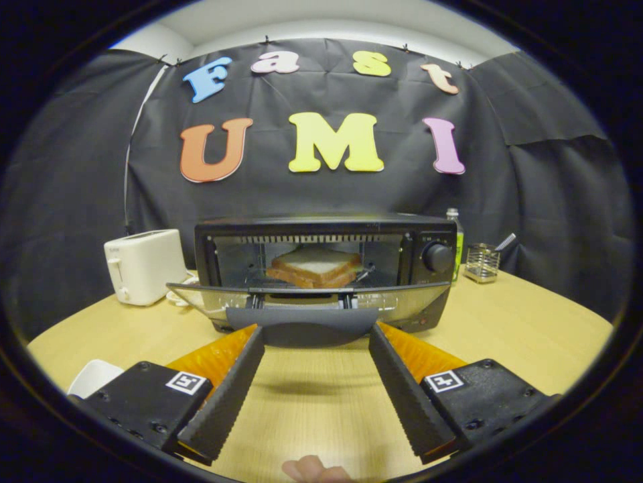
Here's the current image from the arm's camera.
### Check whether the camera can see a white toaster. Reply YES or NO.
YES.

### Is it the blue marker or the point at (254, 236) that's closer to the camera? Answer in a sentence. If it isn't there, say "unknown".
unknown

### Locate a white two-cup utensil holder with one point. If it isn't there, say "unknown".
unknown

